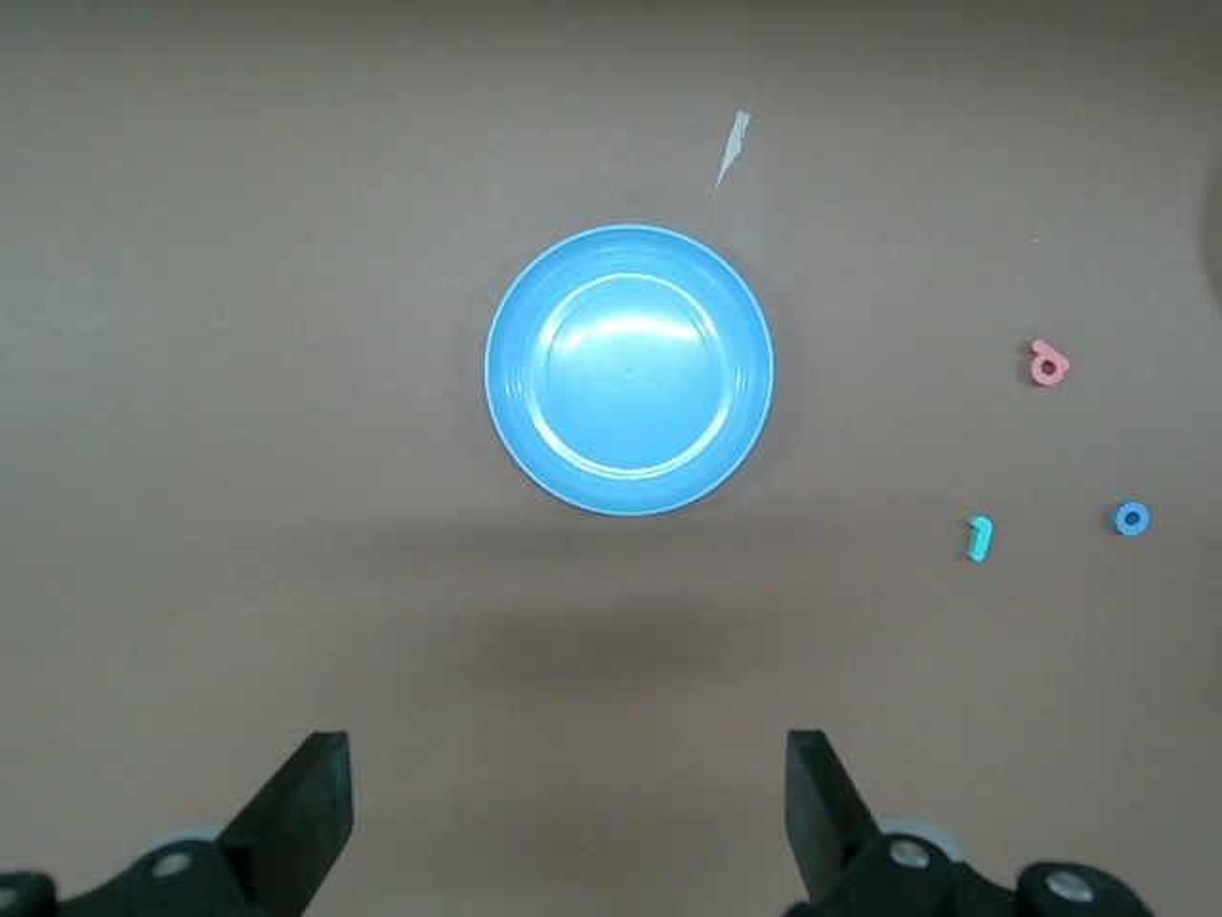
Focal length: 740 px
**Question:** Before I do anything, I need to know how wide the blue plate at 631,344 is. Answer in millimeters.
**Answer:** 197 millimeters

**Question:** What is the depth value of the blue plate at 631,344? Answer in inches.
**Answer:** 21 inches

